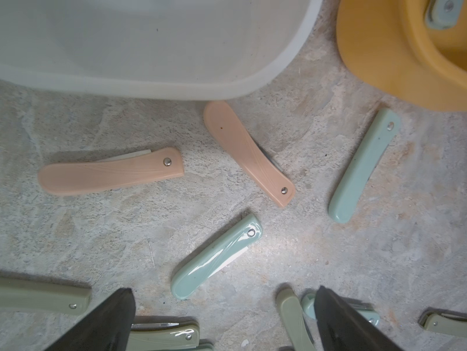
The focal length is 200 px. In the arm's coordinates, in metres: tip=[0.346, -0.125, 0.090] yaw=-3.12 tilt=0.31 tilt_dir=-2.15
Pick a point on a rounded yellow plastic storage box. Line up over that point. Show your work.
Rounded yellow plastic storage box: at (447, 70)
Spot straight below the gripper: (210, 224)
Error right in the picture ≈ 0.113 m
Error up in the picture ≈ 0.101 m
Picture right, in the arm's axes = (cos(yaw), sin(yaw)) = (cos(-3.12), sin(-3.12)) = (-1.000, -0.022)
Picture up, in the arm's axes = (-sin(yaw), cos(yaw)) = (0.022, -1.000)
Move = error right × picture right + error up × picture up = 0.113 × (-1.000, -0.022) + 0.101 × (0.022, -1.000) = (-0.111, -0.103) m
New position = tip + move = (0.346, -0.125) + (-0.111, -0.103) = (0.235, -0.228) m
Length of the move = √((-0.111)² + (-0.103)²) = 0.151 m
Lined up already (within 0.02 m)? 0.151 ≥ 0.02, so no
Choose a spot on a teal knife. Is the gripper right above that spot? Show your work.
Teal knife: at (228, 247)
Spot straight below the gripper: (210, 224)
Error right in the picture ≈ 0.015 m
Error up in the picture ≈ -0.017 m
Picture right, in the arm's axes = (cos(yaw), sin(yaw)) = (cos(-3.12), sin(-3.12)) = (-1.000, -0.022)
Picture up, in the arm's axes = (-sin(yaw), cos(yaw)) = (0.022, -1.000)
Move = error right × picture right + error up × picture up = 0.015 × (-1.000, -0.022) + (-0.017) × (0.022, -1.000) = (-0.015, 0.017) m
New position = tip + move = (0.346, -0.125) + (-0.015, 0.017) = (0.331, -0.108) m
Length of the move = √((-0.015)² + 0.017²) = 0.023 m
Lined up (within 0.02 m)? 0.023 ≥ 0.02, so no
